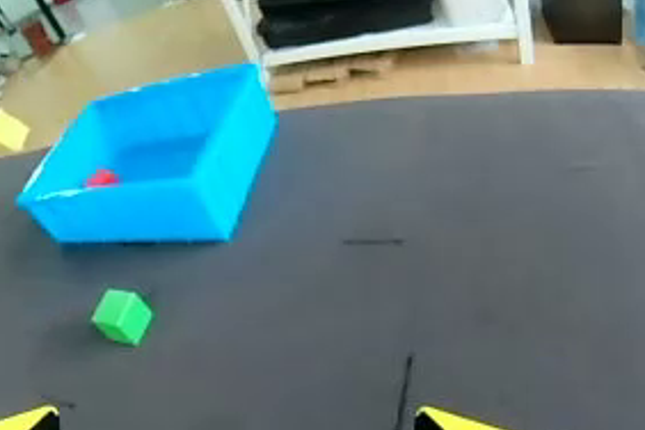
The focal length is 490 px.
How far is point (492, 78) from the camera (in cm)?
152.1
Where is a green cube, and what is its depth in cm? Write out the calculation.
Pixel: (122, 316)
Opposite edges: (96, 303), (148, 329)
Span in the image = √((148 − 96)² + (329 − 303)²) = 58 px
Real span ≈ 4.6 cm
Depth = focal length × real span ÷ span in the image = 490 × 4.6 ÷ 58 = 38.9 cm
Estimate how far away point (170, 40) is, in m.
2.876
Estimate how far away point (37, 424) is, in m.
0.092
